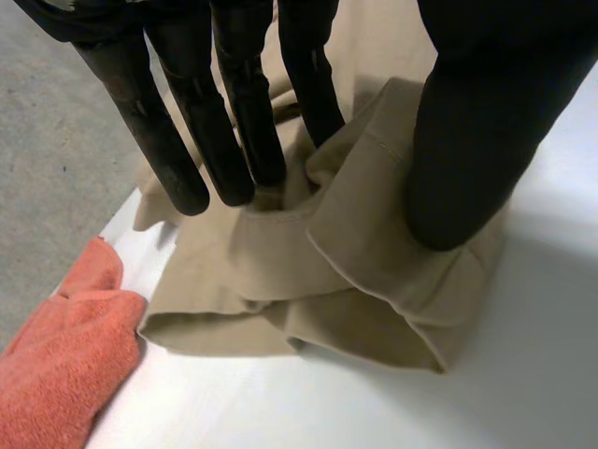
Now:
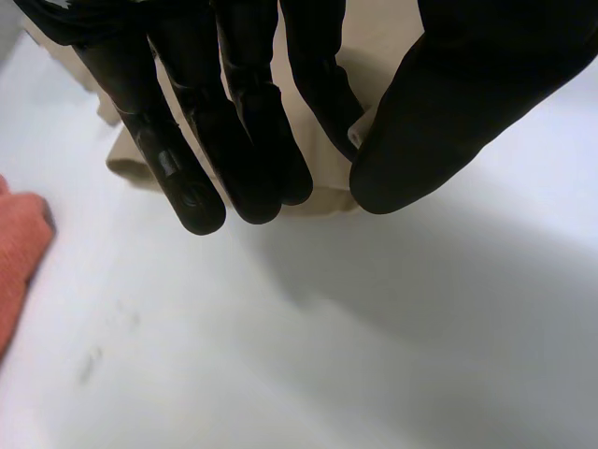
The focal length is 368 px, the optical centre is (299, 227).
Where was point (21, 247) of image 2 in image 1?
[97, 371]
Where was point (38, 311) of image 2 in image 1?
out of view
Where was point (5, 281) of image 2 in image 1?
[65, 418]
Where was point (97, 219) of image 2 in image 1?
[193, 352]
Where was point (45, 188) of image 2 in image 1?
[149, 290]
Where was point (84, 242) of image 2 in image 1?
[169, 385]
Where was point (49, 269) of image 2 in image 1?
[118, 413]
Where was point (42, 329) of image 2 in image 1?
out of view
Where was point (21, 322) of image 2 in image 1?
out of view
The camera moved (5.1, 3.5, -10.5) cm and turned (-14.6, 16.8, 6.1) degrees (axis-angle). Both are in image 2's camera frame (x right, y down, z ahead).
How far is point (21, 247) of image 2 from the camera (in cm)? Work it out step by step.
Same point in image 1: (97, 371)
Lens distortion: small
With the camera's turn undone = (97, 371) rotated by (14.6, -16.8, -6.1) degrees = (-34, 320)
Disparity in y = 320 − 247 = 73 px
Pixels from centre = 320 − 227 = 93 px
Depth = (focal length × move down − pixels from centre × move ahead) ÷ disparity = (368 × 3.5 − 93 × (-10.5)) ÷ 73 = (1288 − (-976.5)) ÷ 73 = 2264.5 ÷ 73 = 31.0 cm
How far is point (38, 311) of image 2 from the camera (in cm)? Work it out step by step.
Same point in image 1: out of view, so can't triangulate
Depth ≈ 28.0 cm
